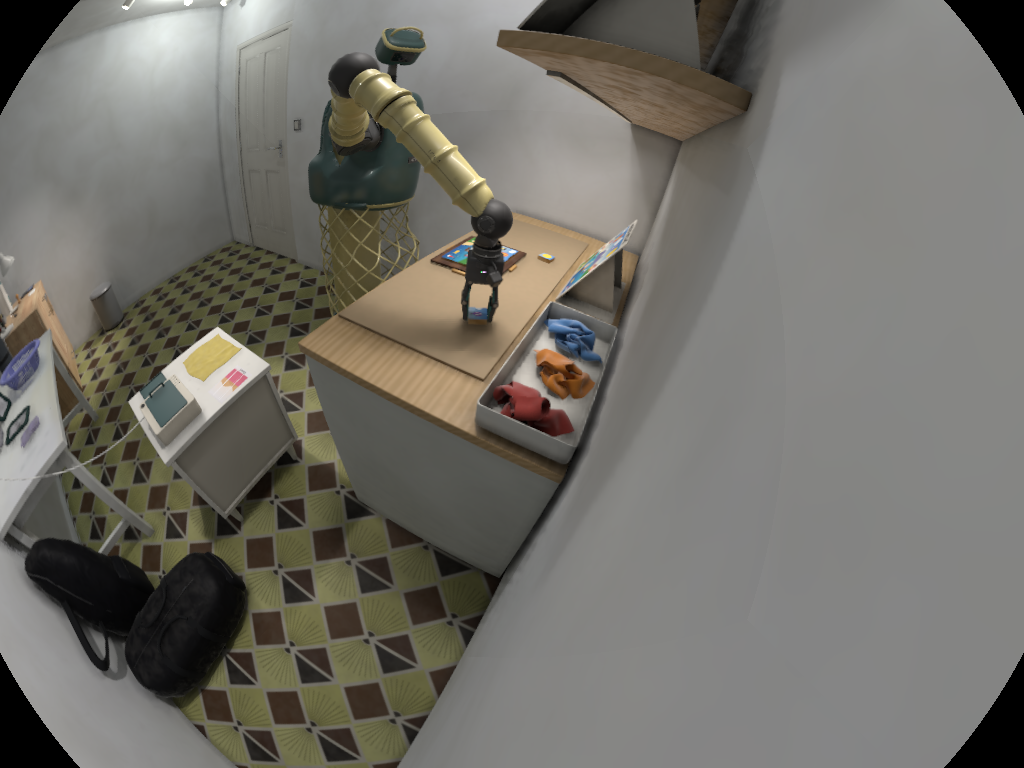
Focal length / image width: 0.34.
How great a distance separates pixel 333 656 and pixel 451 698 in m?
0.67

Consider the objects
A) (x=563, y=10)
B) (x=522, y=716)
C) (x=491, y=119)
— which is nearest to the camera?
(x=522, y=716)

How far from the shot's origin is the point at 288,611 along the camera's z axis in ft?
2.92

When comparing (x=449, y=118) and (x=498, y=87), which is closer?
(x=498, y=87)

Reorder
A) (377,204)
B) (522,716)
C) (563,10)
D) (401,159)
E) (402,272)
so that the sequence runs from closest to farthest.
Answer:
(522,716), (563,10), (402,272), (401,159), (377,204)

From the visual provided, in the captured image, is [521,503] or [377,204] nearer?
[521,503]

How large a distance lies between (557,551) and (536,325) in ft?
1.91

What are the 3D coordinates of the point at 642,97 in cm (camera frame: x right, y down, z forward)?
(18.0, -39.5, 34.2)

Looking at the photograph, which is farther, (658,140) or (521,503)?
(658,140)

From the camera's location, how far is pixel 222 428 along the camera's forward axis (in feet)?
2.82

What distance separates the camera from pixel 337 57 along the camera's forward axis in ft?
4.08

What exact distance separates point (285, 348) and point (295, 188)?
1.32m

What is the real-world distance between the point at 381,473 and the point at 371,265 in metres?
1.13

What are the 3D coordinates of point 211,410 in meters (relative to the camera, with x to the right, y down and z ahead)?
(-0.943, 0.083, 0.806)

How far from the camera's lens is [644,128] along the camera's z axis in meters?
1.11

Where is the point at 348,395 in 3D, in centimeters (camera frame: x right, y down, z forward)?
(-38.1, 2.7, 75.2)

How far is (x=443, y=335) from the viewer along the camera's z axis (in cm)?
79.4

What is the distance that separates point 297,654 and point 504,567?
2.748ft

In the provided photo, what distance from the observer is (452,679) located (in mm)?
747

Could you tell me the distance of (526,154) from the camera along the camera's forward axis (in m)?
1.38

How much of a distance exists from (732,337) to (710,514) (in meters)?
0.08

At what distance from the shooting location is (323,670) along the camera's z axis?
0.78m

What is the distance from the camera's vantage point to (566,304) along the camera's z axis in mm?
1004
